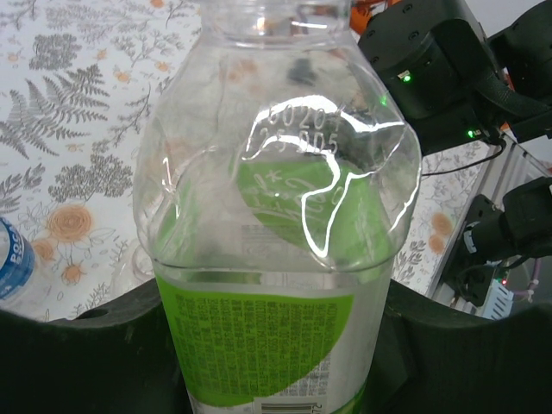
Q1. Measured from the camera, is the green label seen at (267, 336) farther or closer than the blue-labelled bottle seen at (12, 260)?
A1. closer

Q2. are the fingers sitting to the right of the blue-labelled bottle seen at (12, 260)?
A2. yes

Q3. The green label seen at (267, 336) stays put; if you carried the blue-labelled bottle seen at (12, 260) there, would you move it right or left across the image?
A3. right

